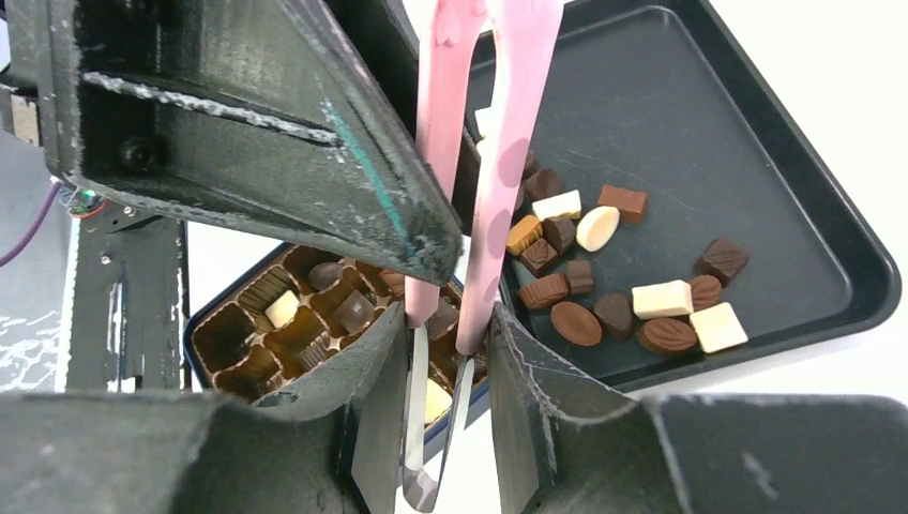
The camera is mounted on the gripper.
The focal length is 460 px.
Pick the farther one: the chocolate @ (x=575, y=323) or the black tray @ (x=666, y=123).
The black tray.

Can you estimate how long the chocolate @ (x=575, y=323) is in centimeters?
4 cm.

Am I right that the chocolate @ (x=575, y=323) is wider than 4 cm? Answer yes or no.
No.

